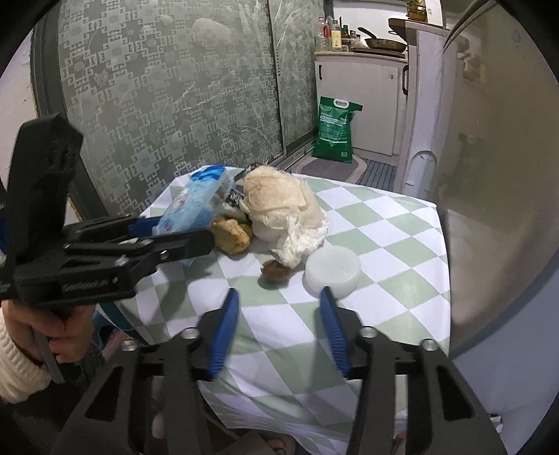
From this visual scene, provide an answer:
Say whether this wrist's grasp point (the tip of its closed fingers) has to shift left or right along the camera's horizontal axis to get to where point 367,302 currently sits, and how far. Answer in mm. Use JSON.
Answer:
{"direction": "right", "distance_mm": 55}

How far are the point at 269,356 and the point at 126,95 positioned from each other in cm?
64.3

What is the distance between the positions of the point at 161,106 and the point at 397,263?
67.4 centimetres

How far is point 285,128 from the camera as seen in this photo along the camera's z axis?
111.4cm

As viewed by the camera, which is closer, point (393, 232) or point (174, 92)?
point (393, 232)

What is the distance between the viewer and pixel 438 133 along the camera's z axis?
0.316 m

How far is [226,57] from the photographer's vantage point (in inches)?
22.33

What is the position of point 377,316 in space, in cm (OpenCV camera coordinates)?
(6.1, 4.9, 11.6)

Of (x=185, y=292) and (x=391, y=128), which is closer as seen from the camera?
(x=185, y=292)

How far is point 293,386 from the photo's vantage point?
98mm

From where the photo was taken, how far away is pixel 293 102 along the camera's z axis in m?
1.092

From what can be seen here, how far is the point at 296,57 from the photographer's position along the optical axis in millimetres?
948

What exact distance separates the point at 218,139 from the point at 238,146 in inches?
4.89

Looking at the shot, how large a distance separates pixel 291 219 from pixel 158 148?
0.572 metres

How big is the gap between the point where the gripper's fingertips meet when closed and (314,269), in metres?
0.030

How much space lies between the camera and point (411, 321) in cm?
10.6

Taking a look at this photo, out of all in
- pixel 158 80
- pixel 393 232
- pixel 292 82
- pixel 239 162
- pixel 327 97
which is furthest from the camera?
pixel 327 97

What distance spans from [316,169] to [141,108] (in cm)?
100.1

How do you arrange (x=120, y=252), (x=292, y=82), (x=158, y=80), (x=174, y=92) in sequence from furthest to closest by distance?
(x=292, y=82) > (x=174, y=92) > (x=158, y=80) > (x=120, y=252)

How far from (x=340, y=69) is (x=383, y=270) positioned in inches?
54.69

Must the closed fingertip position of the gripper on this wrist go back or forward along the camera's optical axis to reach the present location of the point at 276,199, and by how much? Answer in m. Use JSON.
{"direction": "forward", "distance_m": 0.042}

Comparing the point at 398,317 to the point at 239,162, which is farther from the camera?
the point at 239,162

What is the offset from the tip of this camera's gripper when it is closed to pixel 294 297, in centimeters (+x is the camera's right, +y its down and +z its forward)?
(0.9, 0.3, 0.7)

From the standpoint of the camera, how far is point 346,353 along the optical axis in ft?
0.229

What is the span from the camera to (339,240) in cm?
17.3

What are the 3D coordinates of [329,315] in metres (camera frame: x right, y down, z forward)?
(0.025, 0.039, 0.098)

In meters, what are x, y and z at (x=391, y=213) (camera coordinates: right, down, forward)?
(0.107, -0.022, 0.184)
